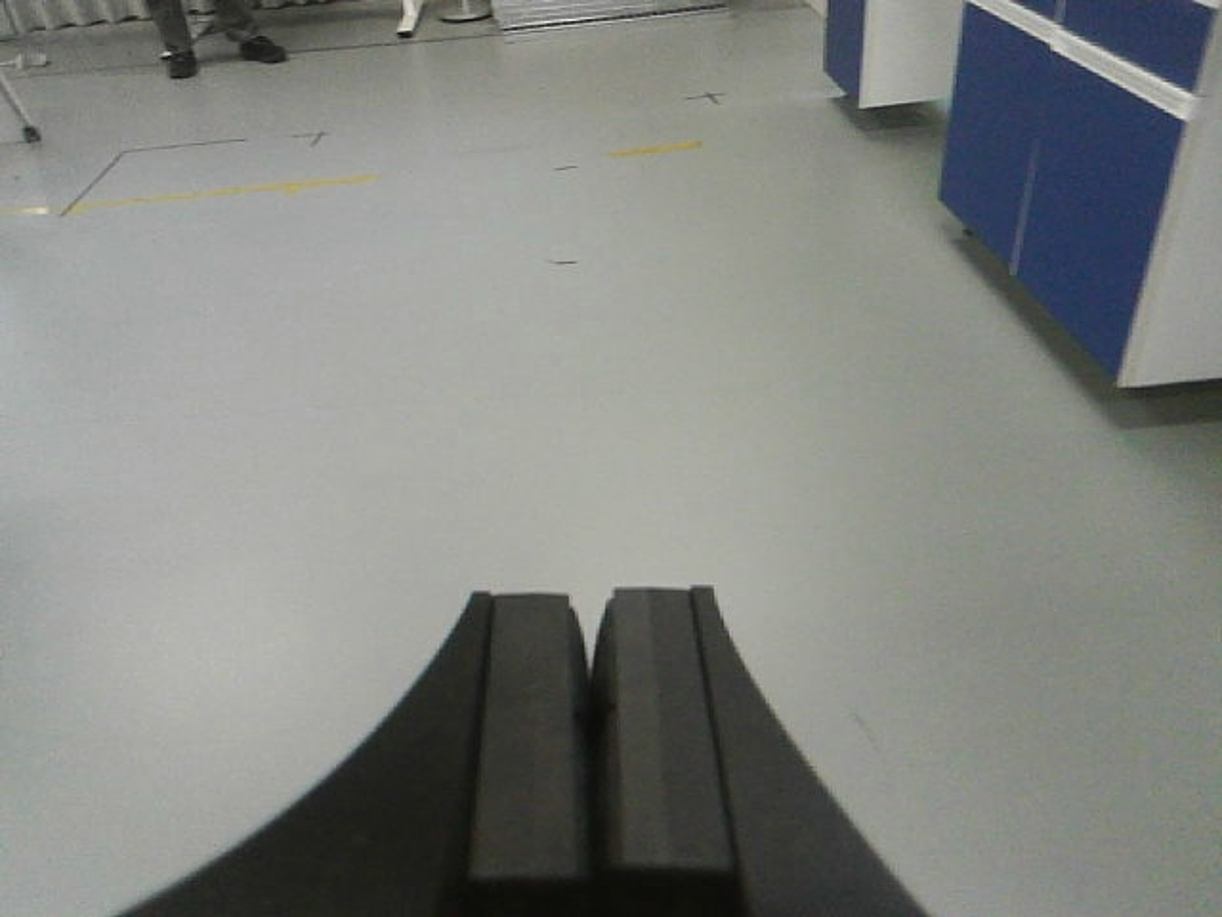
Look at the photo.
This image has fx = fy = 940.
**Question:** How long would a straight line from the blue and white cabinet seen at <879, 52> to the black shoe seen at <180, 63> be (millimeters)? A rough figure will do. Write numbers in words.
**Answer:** Two thousand eight hundred seventy-four millimetres

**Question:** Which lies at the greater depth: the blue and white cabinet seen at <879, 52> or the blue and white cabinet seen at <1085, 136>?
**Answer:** The blue and white cabinet seen at <879, 52>

